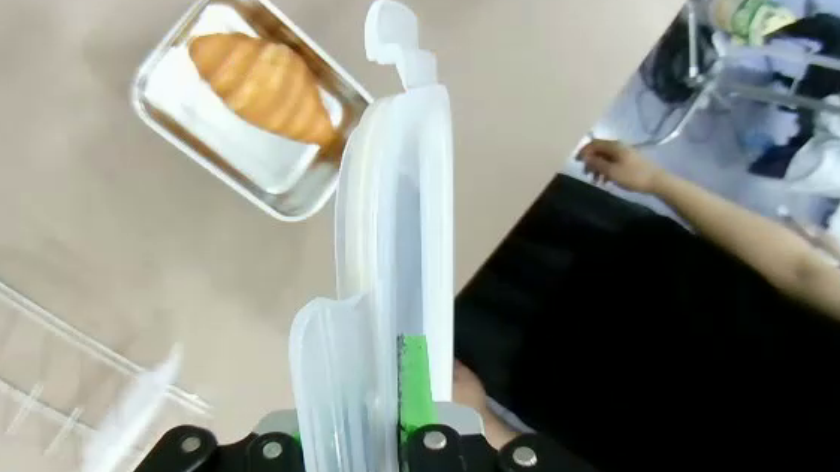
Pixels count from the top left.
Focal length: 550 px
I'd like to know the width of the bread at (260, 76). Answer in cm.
approximately 6.7 cm
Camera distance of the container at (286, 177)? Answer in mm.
approximately 488 mm
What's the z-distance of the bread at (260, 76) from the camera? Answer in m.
approximately 0.406 m
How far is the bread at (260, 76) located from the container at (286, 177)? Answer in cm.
approximately 10.8 cm
